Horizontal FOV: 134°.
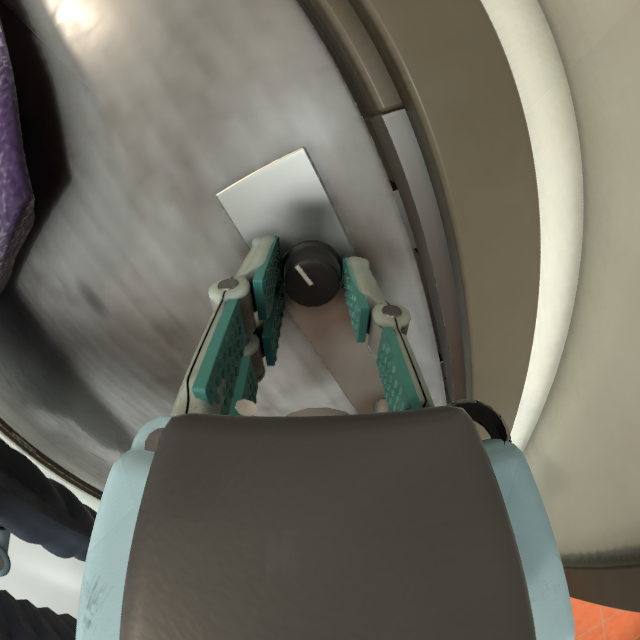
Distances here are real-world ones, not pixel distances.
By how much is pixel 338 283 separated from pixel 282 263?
32mm

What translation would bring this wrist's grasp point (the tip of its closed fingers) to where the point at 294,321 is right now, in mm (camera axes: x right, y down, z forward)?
(-12, 16, 39)

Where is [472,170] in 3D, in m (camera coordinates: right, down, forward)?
(0.063, -0.062, 0.090)

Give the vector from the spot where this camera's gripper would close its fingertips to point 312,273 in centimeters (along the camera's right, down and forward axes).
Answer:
(0.0, -0.7, -0.4)

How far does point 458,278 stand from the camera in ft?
0.42

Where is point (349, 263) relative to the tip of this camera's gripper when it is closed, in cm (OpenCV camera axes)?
(1.8, -1.3, 0.2)

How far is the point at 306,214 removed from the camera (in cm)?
12.8

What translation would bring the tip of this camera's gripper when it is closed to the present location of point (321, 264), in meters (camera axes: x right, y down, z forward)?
(0.004, -0.011, -0.006)

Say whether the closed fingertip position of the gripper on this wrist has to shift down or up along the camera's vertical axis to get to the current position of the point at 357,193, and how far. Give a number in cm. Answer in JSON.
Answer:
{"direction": "up", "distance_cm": 4.8}

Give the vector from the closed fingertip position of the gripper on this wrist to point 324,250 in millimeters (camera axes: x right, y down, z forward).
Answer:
(6, -20, 2)

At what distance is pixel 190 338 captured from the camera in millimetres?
177

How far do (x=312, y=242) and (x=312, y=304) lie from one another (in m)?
0.03

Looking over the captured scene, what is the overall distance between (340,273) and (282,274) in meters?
0.03

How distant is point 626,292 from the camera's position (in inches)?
3.63

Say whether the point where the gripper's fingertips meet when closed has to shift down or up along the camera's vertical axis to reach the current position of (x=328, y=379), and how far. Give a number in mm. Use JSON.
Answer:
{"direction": "down", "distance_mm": 60}

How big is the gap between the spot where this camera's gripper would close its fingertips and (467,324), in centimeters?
9.1

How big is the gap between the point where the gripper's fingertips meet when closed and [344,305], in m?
0.04

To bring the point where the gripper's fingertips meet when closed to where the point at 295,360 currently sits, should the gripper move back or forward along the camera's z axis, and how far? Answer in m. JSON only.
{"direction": "forward", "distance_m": 0.060}

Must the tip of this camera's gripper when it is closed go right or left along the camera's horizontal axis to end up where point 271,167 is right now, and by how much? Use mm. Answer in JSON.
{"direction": "left", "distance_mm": 19}

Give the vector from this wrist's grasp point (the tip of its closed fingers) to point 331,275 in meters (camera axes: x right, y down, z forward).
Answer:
(0.009, -0.007, -0.003)
